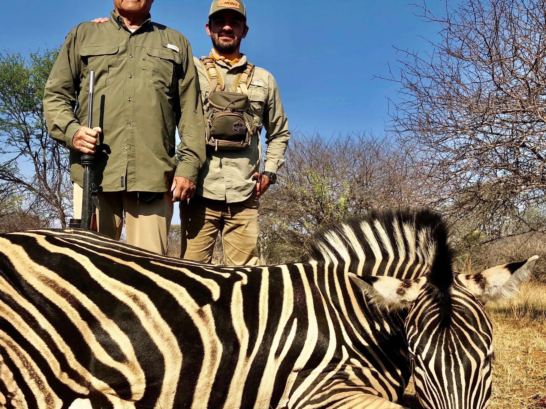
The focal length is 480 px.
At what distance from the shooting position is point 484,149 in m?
6.35

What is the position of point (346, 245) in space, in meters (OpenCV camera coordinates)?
(0.51, 0.29, 3.38)

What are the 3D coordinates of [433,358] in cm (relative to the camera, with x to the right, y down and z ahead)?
(75, 72, 226)

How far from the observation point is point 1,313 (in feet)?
8.31

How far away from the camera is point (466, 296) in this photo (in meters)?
2.48

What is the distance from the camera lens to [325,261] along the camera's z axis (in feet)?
11.0

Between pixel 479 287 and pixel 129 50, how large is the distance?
131 inches

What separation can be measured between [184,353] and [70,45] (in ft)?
9.85

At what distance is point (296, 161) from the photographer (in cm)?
1537

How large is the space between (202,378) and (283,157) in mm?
3118

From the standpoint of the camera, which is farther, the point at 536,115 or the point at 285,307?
the point at 536,115

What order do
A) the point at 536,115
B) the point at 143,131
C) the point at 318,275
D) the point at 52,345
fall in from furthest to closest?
the point at 536,115 → the point at 143,131 → the point at 318,275 → the point at 52,345

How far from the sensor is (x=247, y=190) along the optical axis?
187 inches

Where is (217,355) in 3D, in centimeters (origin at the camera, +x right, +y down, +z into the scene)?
(-32, 87, 271)

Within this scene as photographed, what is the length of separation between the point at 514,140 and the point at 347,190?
6905 millimetres

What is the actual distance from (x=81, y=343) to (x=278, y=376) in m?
1.14

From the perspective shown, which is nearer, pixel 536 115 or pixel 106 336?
pixel 106 336

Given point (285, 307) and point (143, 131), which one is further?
point (143, 131)

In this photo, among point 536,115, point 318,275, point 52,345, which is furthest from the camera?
point 536,115

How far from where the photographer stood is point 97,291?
2652mm

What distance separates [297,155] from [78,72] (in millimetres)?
11692

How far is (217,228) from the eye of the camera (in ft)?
15.9

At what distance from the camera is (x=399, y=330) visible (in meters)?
2.83
